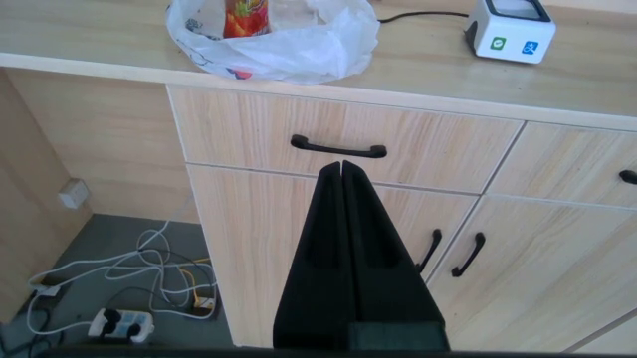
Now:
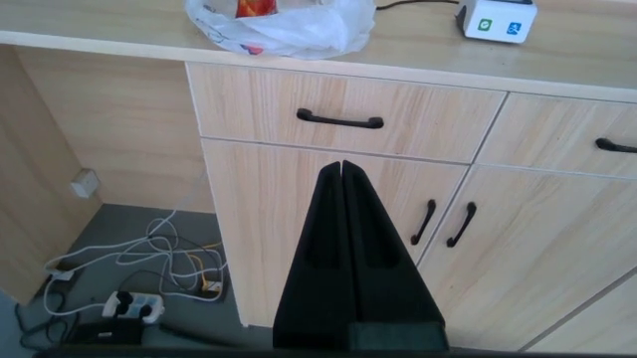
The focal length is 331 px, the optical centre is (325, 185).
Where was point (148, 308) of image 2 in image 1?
[137, 327]
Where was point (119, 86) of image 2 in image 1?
[108, 95]
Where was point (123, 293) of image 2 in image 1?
[111, 311]
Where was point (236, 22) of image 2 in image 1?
[221, 44]
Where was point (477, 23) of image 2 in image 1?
[489, 41]
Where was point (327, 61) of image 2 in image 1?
[325, 85]
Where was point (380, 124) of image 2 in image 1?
[383, 153]
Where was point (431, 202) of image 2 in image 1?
[436, 232]
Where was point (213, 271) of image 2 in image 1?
[206, 288]
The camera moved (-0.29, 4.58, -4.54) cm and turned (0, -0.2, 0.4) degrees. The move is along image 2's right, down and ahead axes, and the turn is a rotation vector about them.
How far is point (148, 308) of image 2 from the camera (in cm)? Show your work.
In image 1: (137, 327)
Lens distortion: small
Without the rotation = (137, 327) rotated by (0, 0.2, -0.4) degrees = (140, 328)
Shift in y = 328 − 308 = 20 px
Pixels from centre = 328 − 185 = 143 px
Depth = (focal length × move down − pixels from centre × move ahead) ÷ shift = (331 × 4.58 − 143 × (-4.54)) ÷ 20 = (1515.98 − (-649.22)) ÷ 20 = 2165.2 ÷ 20 = 108.3 cm
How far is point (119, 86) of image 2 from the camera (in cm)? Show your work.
In image 1: (108, 95)
Lens distortion: small
Without the rotation = (108, 95) rotated by (0, 0.2, -0.4) degrees = (109, 97)
Shift in y = 97 − 86 = 11 px
Pixels from centre = 97 − 185 = -88 px
Depth = (focal length × move down − pixels from centre × move ahead) ÷ shift = (331 × 4.58 − (-88) × (-4.54)) ÷ 11 = (1515.98 − 399.52) ÷ 11 = 1116.46 ÷ 11 = 101.5 cm
